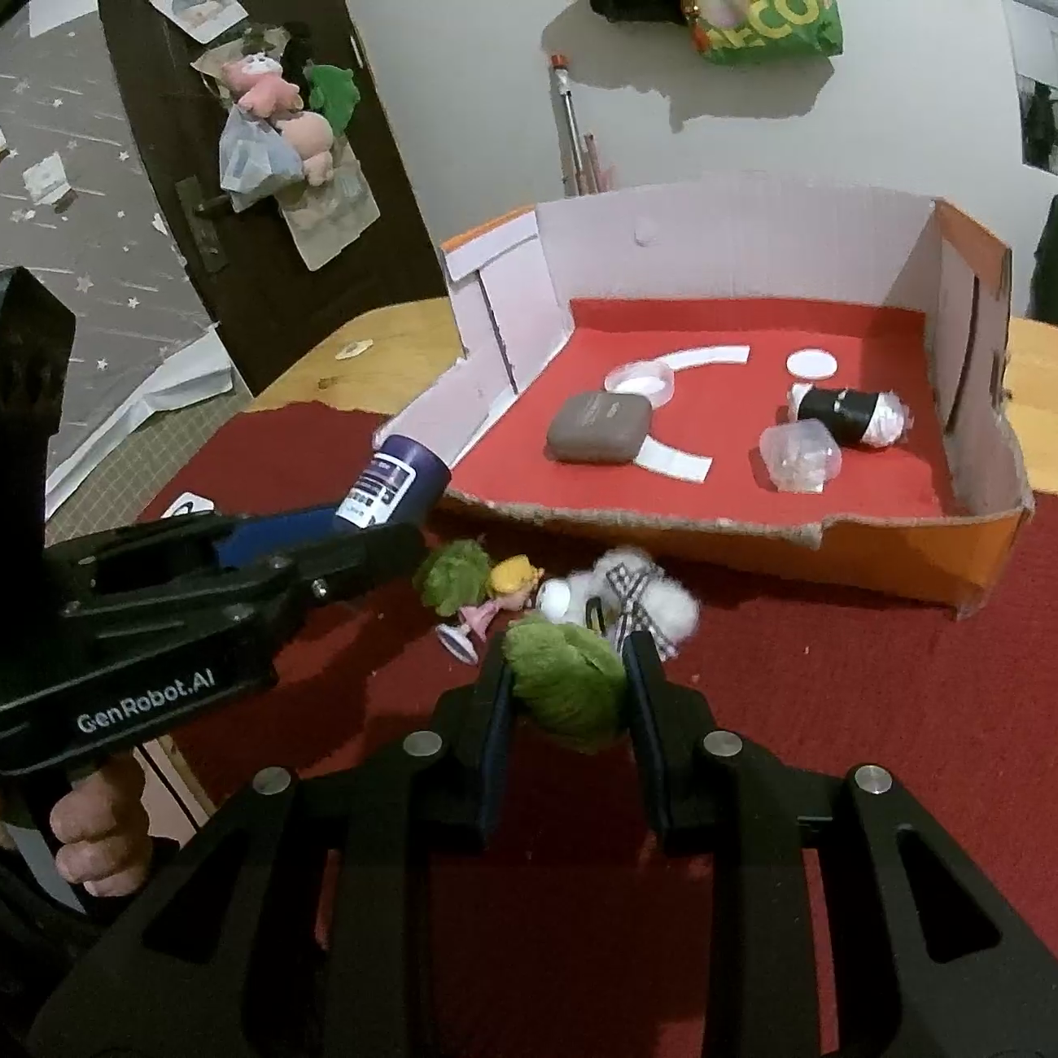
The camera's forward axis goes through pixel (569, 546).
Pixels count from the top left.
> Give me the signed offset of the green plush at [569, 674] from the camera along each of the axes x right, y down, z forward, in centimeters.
[0.0, 3.2, 10.0]
